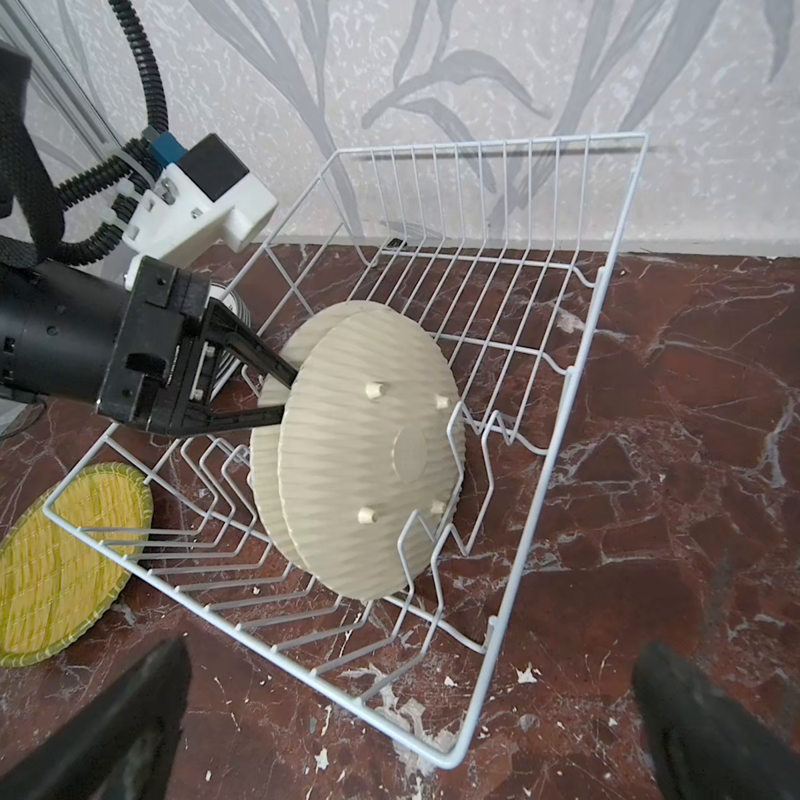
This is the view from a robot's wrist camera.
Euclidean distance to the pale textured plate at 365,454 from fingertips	18.3 centimeters.
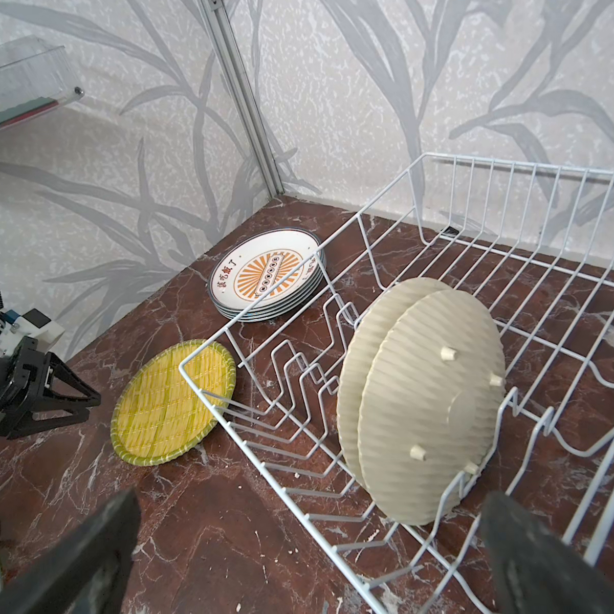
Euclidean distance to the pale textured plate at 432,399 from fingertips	17.8 centimeters.
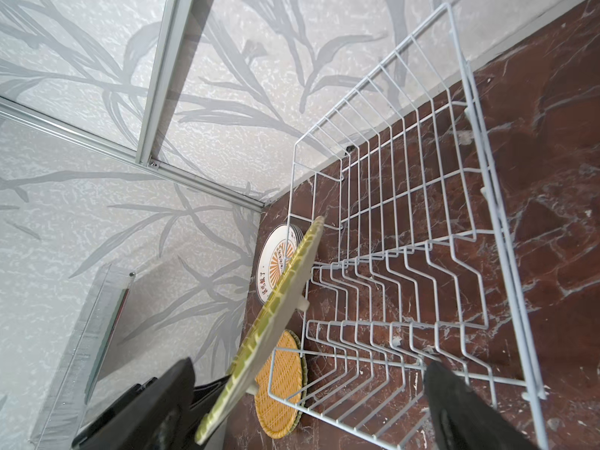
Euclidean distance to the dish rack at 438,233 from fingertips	32.7 centimeters.
